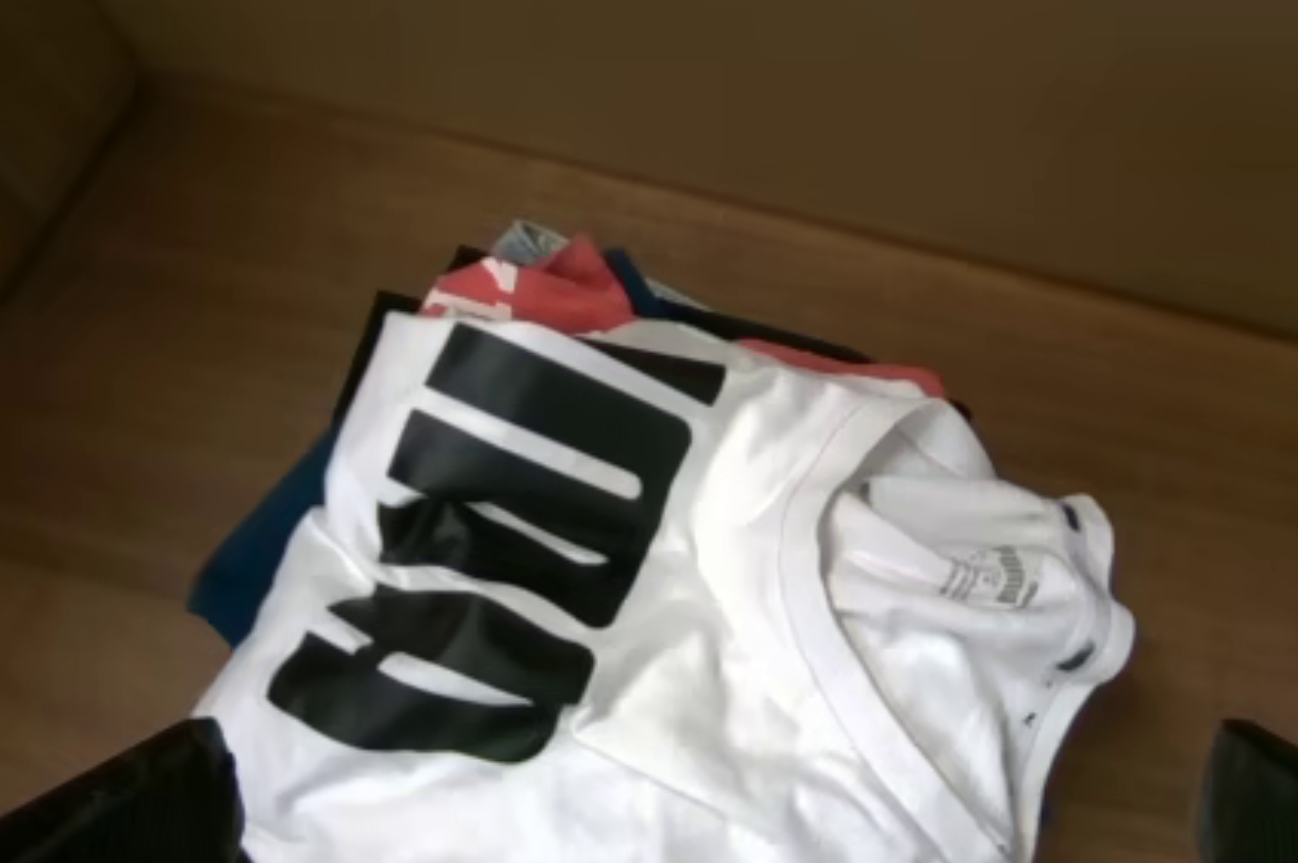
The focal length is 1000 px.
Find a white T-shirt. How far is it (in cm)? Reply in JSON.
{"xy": [671, 662], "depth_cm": 27.9}
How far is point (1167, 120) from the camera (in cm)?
38.9
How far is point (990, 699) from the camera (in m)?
0.29
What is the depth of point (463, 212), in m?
0.53
